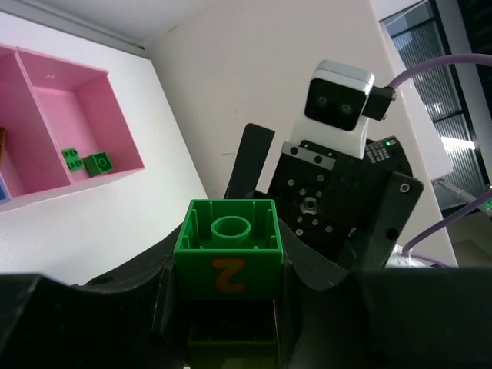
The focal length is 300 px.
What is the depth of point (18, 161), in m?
0.36
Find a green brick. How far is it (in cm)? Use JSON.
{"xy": [71, 155], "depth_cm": 42.0}
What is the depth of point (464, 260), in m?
3.48
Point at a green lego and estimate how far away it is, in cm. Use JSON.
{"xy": [241, 257], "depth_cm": 8.9}
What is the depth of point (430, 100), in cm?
322.0
